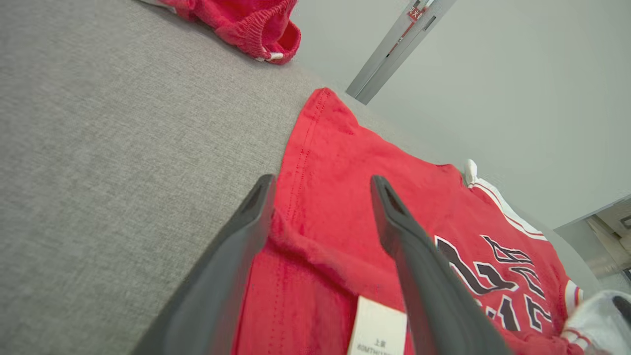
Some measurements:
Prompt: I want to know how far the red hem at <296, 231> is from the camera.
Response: 140 mm

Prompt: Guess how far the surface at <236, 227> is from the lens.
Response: 76 mm

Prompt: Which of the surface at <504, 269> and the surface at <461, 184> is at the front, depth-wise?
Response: the surface at <504, 269>

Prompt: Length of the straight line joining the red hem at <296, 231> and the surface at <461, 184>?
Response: 228 mm

